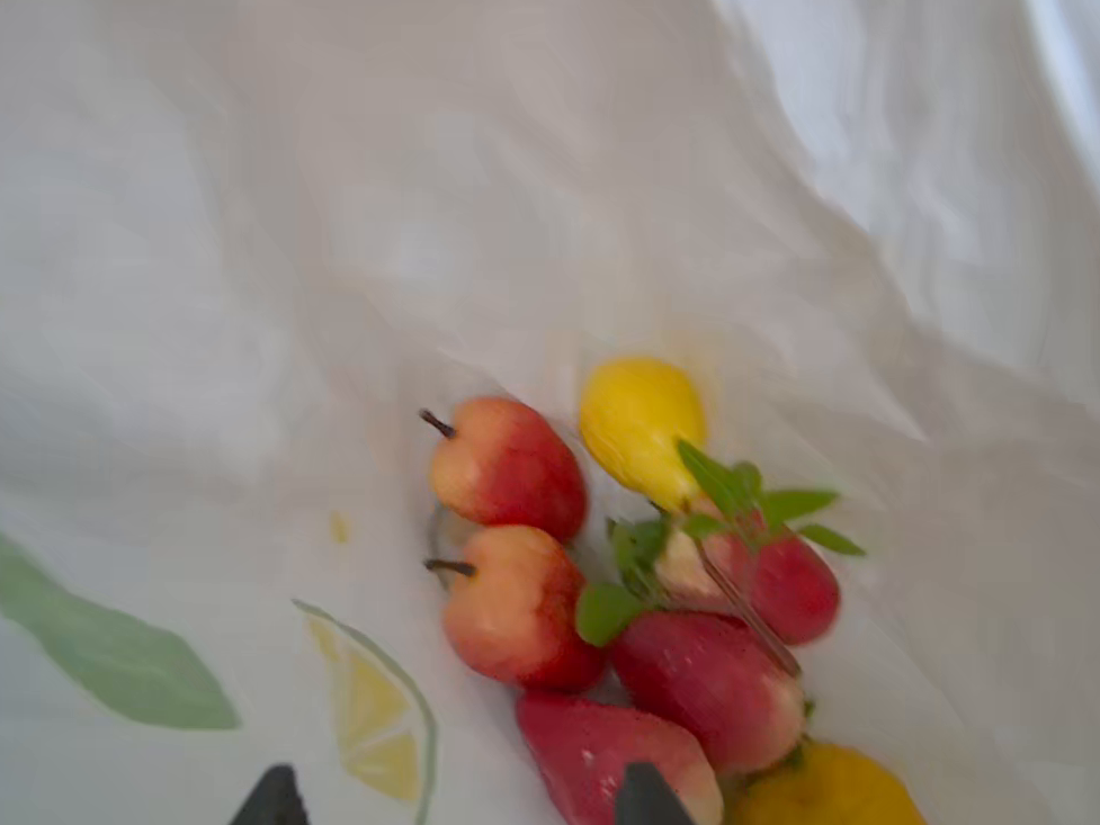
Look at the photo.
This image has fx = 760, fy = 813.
Judging by the image, how wide do you think the fake fruit is?
A: 4.3 centimeters
B: 8.2 centimeters
A: 4.3 centimeters

Find the depth of the small yellow pear.
A: 32.9 centimeters
B: 68.6 centimeters
C: 15.8 centimeters
A: 32.9 centimeters

Measure the small yellow pear at pixel (x=643, y=421) to the fake fruit at pixel (x=699, y=687), straight line.
A: 22.9 centimeters
B: 4.8 centimeters
C: 10.4 centimeters
D: 50.2 centimeters
C: 10.4 centimeters

